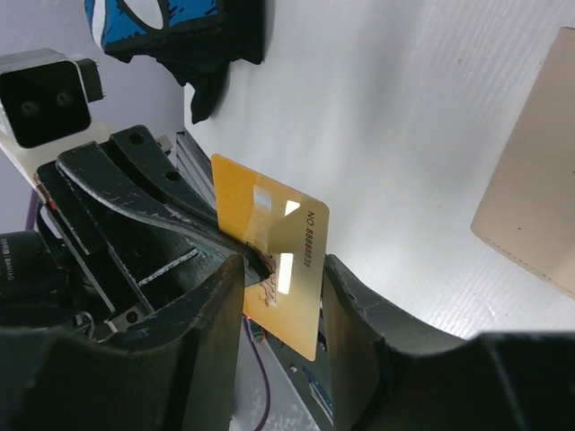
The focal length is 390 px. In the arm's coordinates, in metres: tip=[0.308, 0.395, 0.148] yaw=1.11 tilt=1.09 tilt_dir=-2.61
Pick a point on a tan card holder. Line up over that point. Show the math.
Tan card holder: pixel (570, 215)
Where the gripper would land: (280, 260)
Error right in the picture ≈ 0.047 m
Error up in the picture ≈ 0.010 m
Picture right, in the arm's axes = (cos(yaw), sin(yaw)) = (cos(1.11), sin(1.11)) = (0.445, 0.896)
Picture up, in the arm's axes = (-sin(yaw), cos(yaw)) = (-0.896, 0.445)
Move = error right × picture right + error up × picture up = 0.047 × (0.445, 0.896) + 0.010 × (-0.896, 0.445) = (0.012, 0.047) m
Goal = tip + move = (0.308, 0.395) + (0.012, 0.047) = (0.320, 0.442) m
Length of the move = √(0.012² + 0.047²) = 0.049 m
Already lined up (within 0.02 m)? 0.049 ≥ 0.02, so no
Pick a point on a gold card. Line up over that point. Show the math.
Gold card: pixel (271, 215)
Where the gripper would land: (280, 260)
Error right in the picture ≈ 0.001 m
Error up in the picture ≈ 0.020 m
Picture right, in the arm's axes = (cos(yaw), sin(yaw)) = (cos(1.11), sin(1.11)) = (0.445, 0.896)
Picture up, in the arm's axes = (-sin(yaw), cos(yaw)) = (-0.896, 0.445)
Move = error right × picture right + error up × picture up = 0.001 × (0.445, 0.896) + 0.020 × (-0.896, 0.445) = (-0.017, 0.010) m
Goal = tip + move = (0.308, 0.395) + (-0.017, 0.010) = (0.291, 0.405) m
Length of the move = √((-0.017)² + 0.010²) = 0.01972 m
Already lined up (within 0.02 m)? 0.01972 < 0.02, so yes
